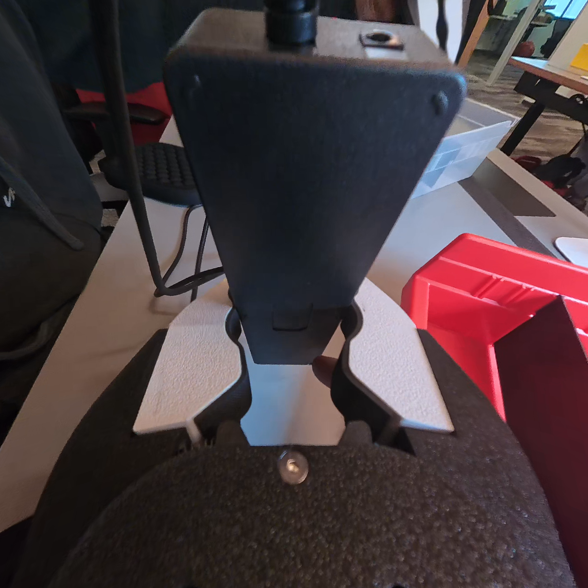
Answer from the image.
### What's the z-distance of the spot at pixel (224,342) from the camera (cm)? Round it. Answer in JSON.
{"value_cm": 8}

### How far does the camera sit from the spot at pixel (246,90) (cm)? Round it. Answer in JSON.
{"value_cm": 4}

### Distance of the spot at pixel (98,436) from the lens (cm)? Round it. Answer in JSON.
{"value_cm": 6}

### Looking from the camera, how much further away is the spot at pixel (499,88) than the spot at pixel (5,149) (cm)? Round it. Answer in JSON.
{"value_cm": 415}

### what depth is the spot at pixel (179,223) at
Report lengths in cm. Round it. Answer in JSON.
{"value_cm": 33}

